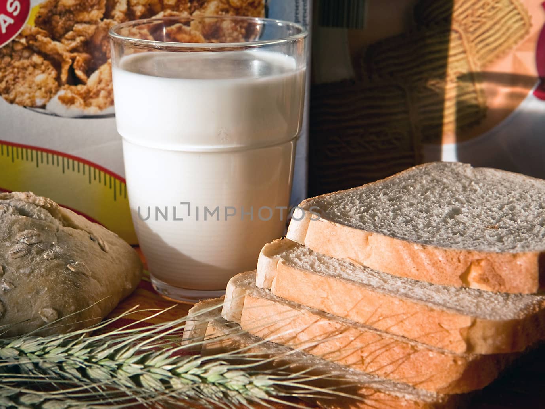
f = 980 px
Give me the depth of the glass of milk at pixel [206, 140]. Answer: The glass of milk at pixel [206, 140] sits about 15.8 inches away.
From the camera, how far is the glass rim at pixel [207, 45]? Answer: Estimated at 15.1 inches.
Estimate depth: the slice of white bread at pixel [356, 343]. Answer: Approximately 13.9 inches.
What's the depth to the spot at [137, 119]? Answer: The spot at [137, 119] sits about 16.1 inches away.
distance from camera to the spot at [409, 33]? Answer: Somewhere near 19.3 inches.
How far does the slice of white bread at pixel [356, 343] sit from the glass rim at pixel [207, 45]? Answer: About 5.1 inches, straight-line.
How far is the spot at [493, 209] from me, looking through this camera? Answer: I'd estimate 16.3 inches.
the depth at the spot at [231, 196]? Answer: Around 16.3 inches.
